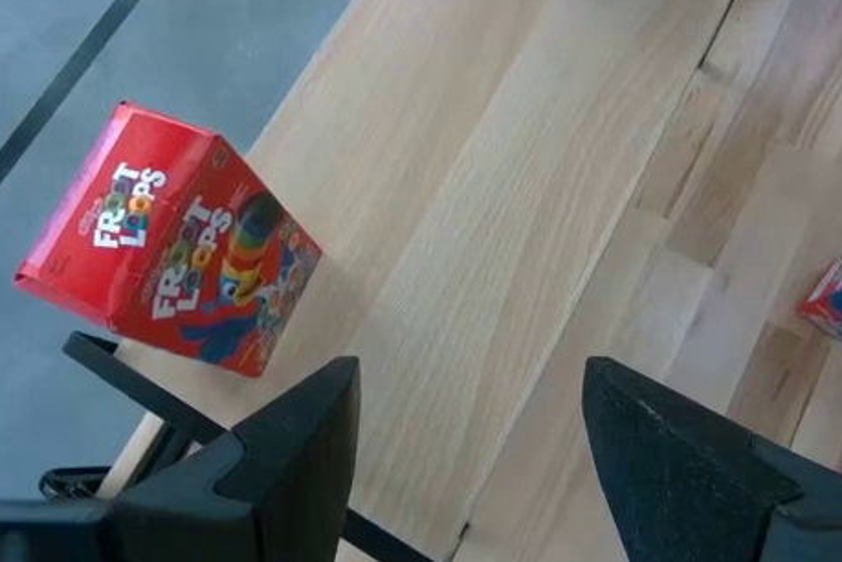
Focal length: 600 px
The red cereal box at pixel column 177, row 241: nearer than 9.8 centimetres to the end effector's fingertips? (Y/N)
N
